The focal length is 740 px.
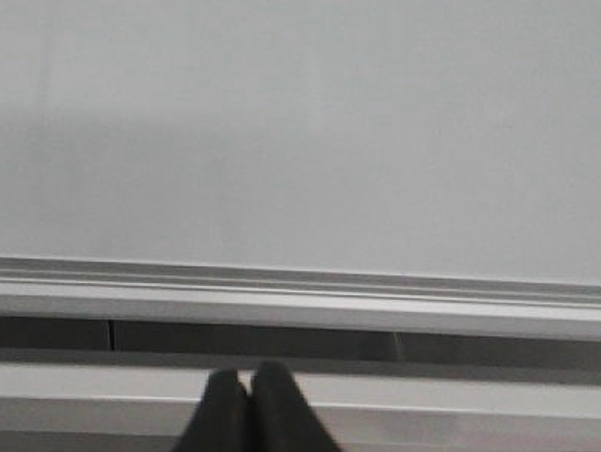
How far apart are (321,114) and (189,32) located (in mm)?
46

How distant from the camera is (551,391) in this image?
0.880 feet

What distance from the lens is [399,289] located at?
22.7cm

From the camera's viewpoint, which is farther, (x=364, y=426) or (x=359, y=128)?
(x=364, y=426)

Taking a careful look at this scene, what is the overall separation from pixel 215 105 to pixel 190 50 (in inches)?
0.68

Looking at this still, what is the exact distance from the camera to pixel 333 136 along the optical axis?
8.78 inches

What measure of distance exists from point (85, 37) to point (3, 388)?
0.444 ft

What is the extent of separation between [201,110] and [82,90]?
3.3cm

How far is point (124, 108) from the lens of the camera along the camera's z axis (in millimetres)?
206

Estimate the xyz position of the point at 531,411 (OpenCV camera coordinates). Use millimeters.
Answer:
(80, 64, 266)

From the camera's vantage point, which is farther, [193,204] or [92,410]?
[92,410]

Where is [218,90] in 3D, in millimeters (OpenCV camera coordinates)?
(-23, -39, 211)

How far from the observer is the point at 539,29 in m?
0.22

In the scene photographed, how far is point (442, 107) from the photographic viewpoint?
22.7 centimetres

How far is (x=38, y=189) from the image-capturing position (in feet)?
0.71

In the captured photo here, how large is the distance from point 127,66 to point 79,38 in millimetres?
14

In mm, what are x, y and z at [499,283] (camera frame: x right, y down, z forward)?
(59, 17, 228)

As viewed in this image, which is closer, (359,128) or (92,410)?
(359,128)

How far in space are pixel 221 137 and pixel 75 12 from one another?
0.05m

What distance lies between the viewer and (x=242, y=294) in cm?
22.2

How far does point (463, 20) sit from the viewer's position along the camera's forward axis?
0.701 ft
